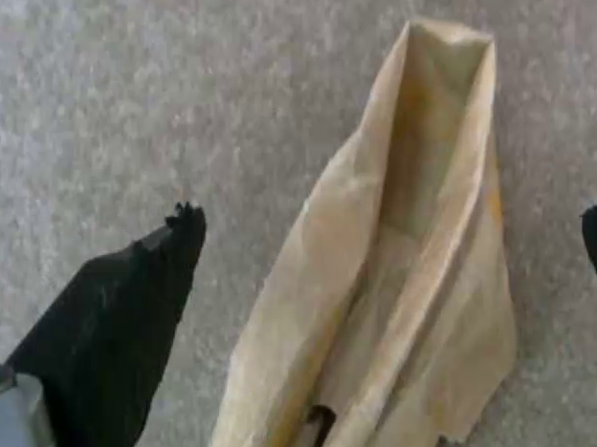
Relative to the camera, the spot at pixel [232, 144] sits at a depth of 8.2 in.
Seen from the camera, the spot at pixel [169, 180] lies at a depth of 8.4 in.
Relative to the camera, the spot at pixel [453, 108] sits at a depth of 5.4 in.
